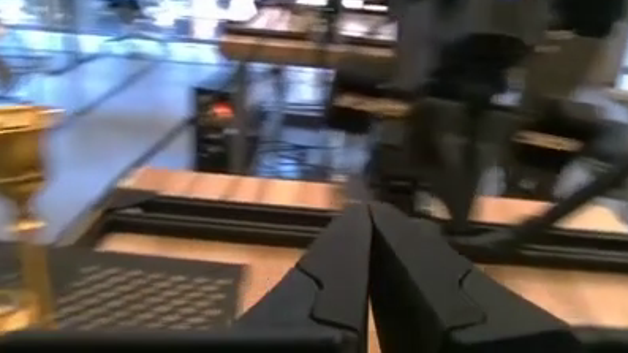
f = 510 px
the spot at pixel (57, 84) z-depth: 4.04 meters
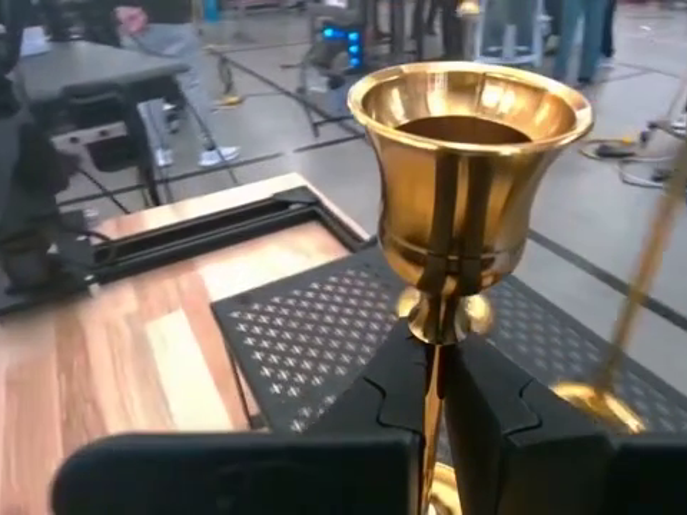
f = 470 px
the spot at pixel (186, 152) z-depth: 3.11 meters
